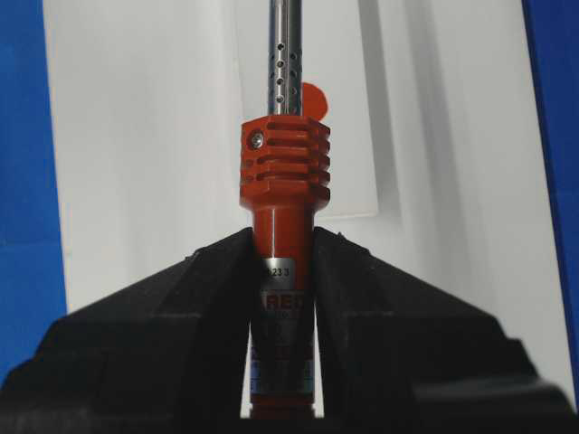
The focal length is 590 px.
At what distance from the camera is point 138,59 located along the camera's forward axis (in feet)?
0.896

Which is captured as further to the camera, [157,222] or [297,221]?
[157,222]

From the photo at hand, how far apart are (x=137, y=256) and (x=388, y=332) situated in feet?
0.665

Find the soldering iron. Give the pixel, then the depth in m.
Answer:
(282, 168), 0.147 m

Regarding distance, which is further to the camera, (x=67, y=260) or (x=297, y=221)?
(x=67, y=260)

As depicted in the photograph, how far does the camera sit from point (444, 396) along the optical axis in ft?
0.221

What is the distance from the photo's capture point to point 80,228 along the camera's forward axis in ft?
0.865

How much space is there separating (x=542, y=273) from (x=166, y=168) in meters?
0.180

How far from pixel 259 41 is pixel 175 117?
5.1cm

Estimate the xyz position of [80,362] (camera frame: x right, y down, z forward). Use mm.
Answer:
(-25, 16, 71)

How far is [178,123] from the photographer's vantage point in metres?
0.271

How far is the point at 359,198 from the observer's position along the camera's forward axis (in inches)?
10.07

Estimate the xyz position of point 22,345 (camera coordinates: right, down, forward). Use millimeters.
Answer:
(-117, 53, 260)

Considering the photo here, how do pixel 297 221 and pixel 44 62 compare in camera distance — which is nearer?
pixel 297 221

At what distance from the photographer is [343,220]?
0.269 m

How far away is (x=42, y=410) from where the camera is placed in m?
0.065

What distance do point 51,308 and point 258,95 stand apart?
132 mm

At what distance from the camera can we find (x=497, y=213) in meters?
0.274
